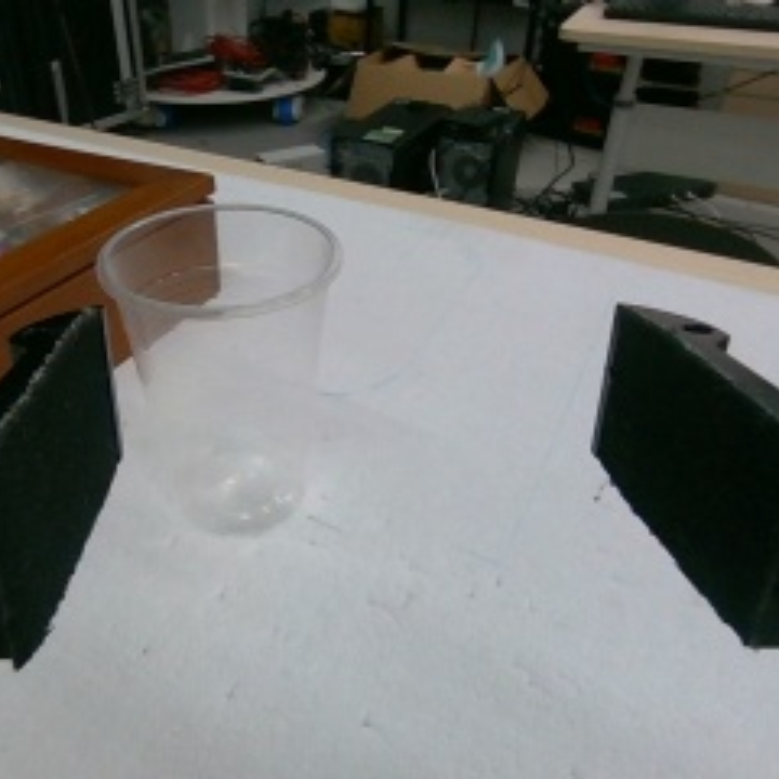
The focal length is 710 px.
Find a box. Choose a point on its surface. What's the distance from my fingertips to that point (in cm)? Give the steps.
Where the fingertips would meet: pixel (357, 429), depth ≈ 11.2 cm
Box: pixel (410, 73), depth ≈ 246.5 cm
Forward = object depth - fingertip depth = 246.5 - 11.2 = 235.3 cm
Right of the fingertips ≈ 37.4 cm
Down from the fingertips ≈ -111.2 cm
Total distance = √(forward² + right² + down²) = √(235.3² + 37.4² + (-111.2)²) = 262.9 cm
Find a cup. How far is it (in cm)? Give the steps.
Position in the image: (212, 271)
Opposite edges: (219, 206), (219, 530)
Apparent size = 530 - 206 = 324 px
Real size ≈ 10.8 cm
Depth = focal length · real size / apparent size = 710 · 10.8 / 324 = 23.7 cm
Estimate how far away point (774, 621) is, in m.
0.076
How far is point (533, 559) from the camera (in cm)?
23.0
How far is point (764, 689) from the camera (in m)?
0.194
